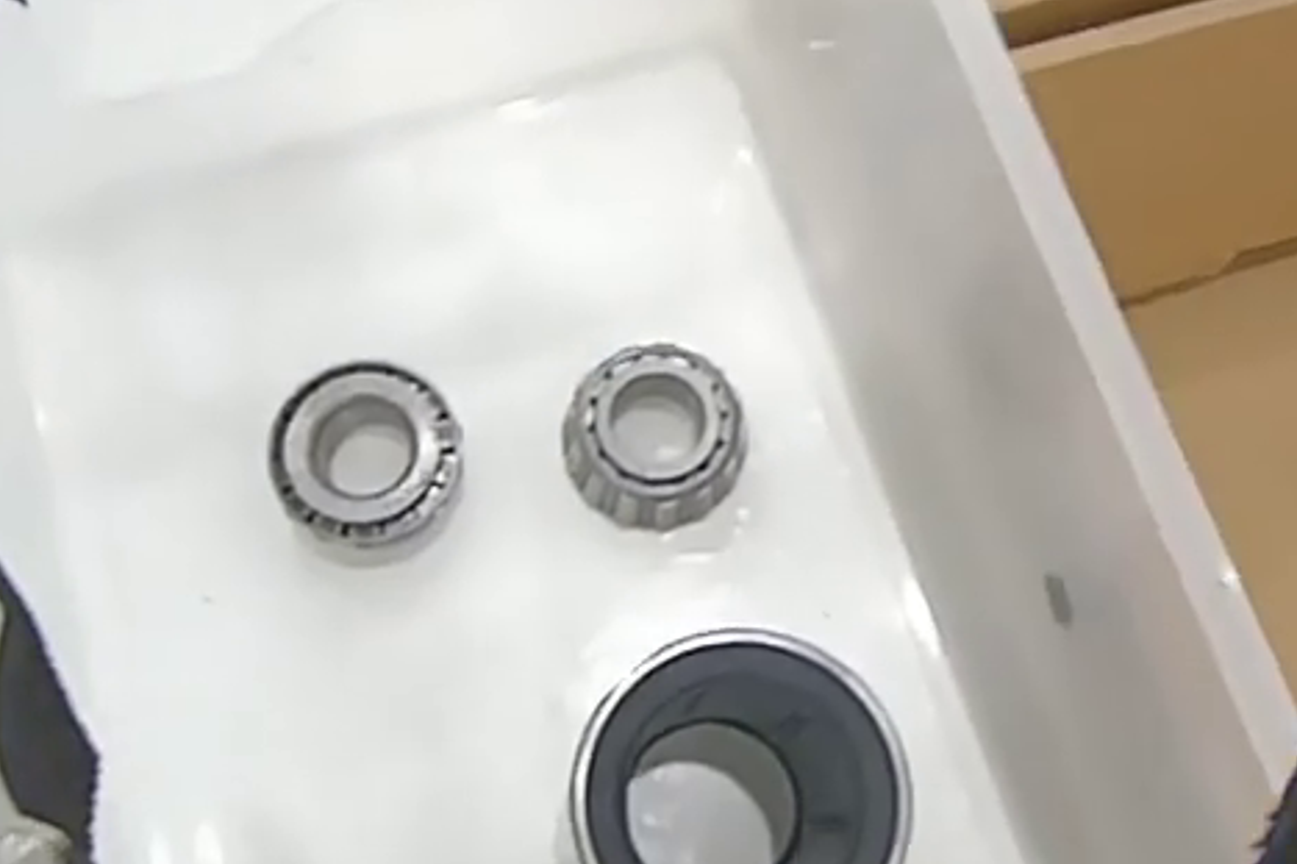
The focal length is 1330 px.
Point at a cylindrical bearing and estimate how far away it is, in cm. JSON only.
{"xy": [365, 445], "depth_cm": 27.3}
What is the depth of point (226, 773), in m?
0.26
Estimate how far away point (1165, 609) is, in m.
0.19
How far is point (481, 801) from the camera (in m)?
0.26
